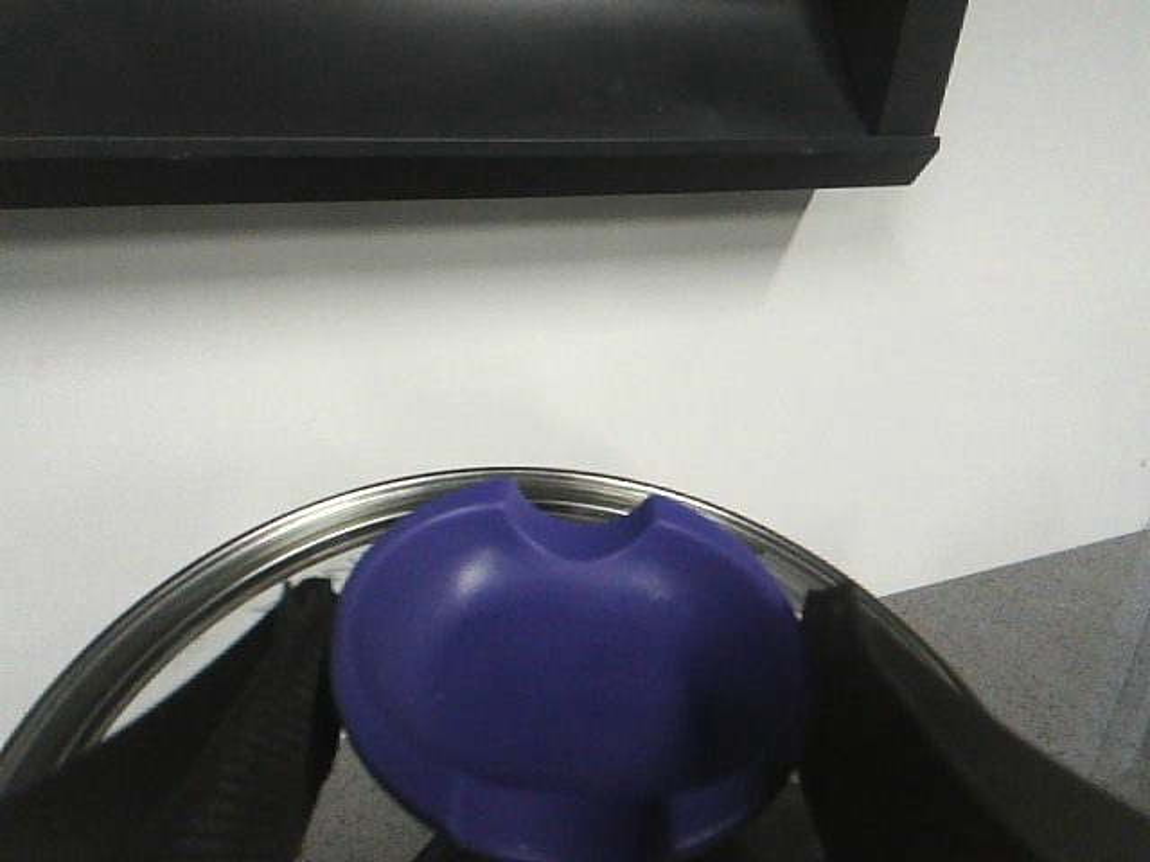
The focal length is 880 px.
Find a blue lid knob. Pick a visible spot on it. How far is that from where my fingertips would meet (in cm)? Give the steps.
Where the fingertips would meet: pixel (573, 647), depth ≈ 11.6 cm
Blue lid knob: pixel (572, 692), depth ≈ 11.5 cm
Ahead = object depth − fingertip depth = 11.5 − 11.6 = -0.1 cm
Right of the fingertips ≈ 0.0 cm
Down from the fingertips ≈ 0.5 cm
Total distance = √(ahead² + right² + down²) = √((-0.1)² + 0.0² + 0.5²) = 0.5 cm
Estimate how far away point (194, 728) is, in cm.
7.8
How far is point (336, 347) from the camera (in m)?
0.40
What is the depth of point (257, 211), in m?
0.36
